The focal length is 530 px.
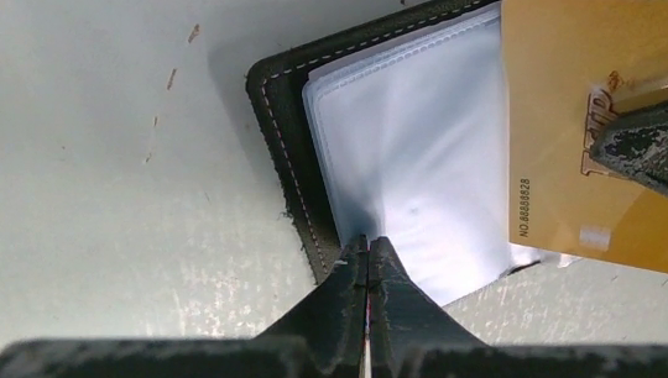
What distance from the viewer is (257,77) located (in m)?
0.120

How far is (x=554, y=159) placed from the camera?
5.65 inches

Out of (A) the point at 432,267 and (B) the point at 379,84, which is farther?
(A) the point at 432,267

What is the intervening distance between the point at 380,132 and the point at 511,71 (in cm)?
3.8

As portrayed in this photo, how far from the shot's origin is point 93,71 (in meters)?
0.111

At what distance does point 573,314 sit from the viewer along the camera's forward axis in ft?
0.713

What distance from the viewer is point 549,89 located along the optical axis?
0.434 ft

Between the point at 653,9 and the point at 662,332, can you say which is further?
the point at 662,332

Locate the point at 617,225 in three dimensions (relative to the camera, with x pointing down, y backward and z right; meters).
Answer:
(0.011, -0.149, 0.083)

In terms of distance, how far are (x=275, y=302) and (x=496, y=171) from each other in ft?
0.248

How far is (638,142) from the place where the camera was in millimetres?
122

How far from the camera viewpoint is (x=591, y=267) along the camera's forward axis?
0.204 metres

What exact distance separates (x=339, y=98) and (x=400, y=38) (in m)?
0.020

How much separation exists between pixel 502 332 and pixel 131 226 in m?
0.146

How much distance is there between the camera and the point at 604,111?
0.130m

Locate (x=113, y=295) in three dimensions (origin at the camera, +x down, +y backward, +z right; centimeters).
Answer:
(2.8, -14.2, -5.7)

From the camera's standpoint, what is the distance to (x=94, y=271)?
0.136 meters

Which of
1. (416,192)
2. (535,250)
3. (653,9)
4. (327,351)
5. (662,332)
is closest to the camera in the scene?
(327,351)

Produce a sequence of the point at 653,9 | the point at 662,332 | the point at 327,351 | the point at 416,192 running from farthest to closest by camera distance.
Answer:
the point at 662,332 > the point at 416,192 > the point at 653,9 > the point at 327,351

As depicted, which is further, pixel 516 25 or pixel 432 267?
pixel 432 267

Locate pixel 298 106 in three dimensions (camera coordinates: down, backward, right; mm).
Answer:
(-19, -124, -8)

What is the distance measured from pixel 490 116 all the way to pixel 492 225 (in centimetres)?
3.8

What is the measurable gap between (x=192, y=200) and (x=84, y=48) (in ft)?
0.139
